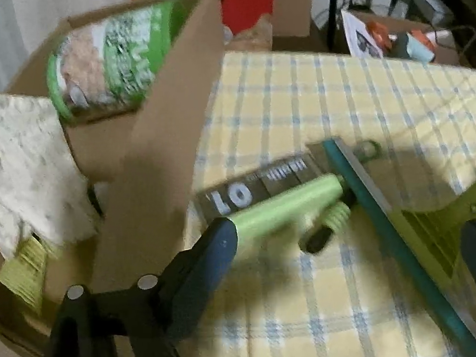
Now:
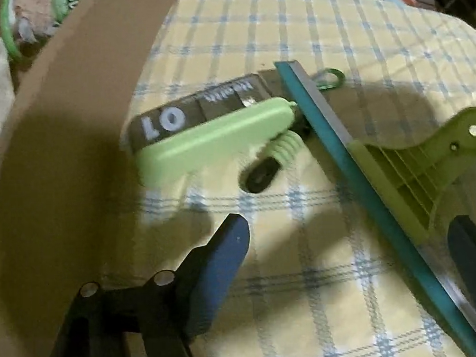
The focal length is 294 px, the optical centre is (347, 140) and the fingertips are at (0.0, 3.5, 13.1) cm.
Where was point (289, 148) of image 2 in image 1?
[339, 216]
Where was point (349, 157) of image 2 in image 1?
[387, 222]
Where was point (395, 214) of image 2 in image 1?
[425, 266]
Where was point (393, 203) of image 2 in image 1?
[423, 257]
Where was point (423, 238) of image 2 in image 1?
[447, 284]
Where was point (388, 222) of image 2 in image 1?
[420, 274]
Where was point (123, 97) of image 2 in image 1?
[188, 171]
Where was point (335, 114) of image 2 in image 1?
[375, 183]
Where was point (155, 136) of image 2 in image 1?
[226, 210]
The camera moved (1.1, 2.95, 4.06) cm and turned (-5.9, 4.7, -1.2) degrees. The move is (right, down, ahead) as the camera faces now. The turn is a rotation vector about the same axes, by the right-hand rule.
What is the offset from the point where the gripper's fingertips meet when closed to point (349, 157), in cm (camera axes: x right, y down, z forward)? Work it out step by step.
Match in image 1: (387, 222)
Lens distortion: too large to triangulate
Depth by eye ~ 17.7 cm
Right of the camera = (x - centre x) * depth / focal length = (349 - 347) * 17.7 / 294 = 0.1 cm
Down from the camera = (y - centre y) * depth / focal length = (157 - 140) * 17.7 / 294 = 1.0 cm
From the fingertips = (right, down, depth) - fingertips = (0.1, 1.0, 17.7) - (0.0, 3.5, 13.1) = (0.1, -2.5, 4.6) cm
Between the fingers? no
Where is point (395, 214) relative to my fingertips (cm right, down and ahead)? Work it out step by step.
Match in image 1: (425, 266)
Lens distortion: too large to triangulate
Depth by eye ~ 16.3 cm
Right of the camera ~ 2.8 cm
Down from the camera ~ 4.2 cm
From the fingertips = (right, down, depth) - fingertips = (2.8, 4.2, 16.3) - (0.0, 3.5, 13.1) = (2.8, 0.7, 3.2) cm
Between the fingers? no
